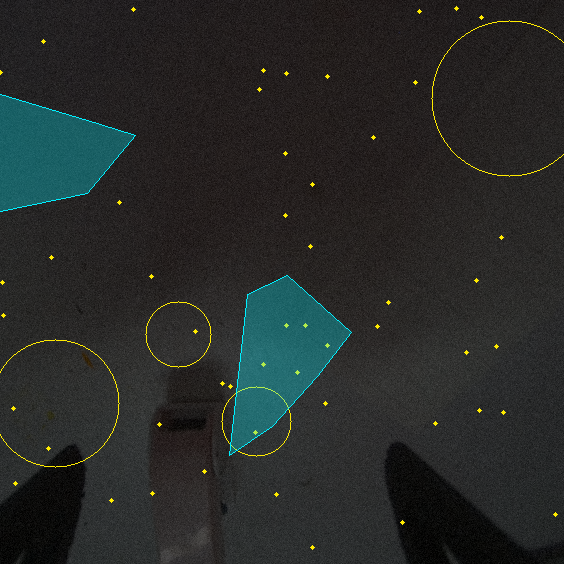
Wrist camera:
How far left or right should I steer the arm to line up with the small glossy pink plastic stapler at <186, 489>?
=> 20 millimeters to the left to line up with the small glossy pink plastic stapler at <186, 489>.
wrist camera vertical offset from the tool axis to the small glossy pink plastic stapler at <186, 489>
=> Roughly 32 millimeters down.
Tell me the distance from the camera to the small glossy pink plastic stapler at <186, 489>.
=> Close to 120 millimeters.
